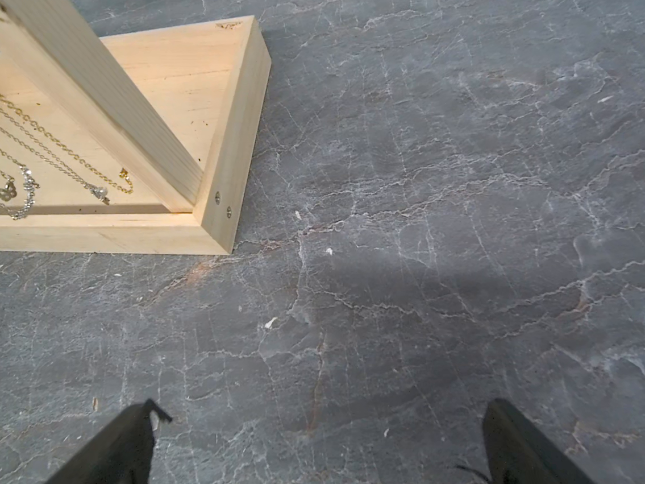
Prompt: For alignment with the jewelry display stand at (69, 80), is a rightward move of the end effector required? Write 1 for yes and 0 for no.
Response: 0

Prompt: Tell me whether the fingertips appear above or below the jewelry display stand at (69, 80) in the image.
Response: The fingertips appear below the jewelry display stand at (69, 80) in the image.

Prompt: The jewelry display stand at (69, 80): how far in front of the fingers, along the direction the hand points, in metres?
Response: The jewelry display stand at (69, 80): 0.081 metres.

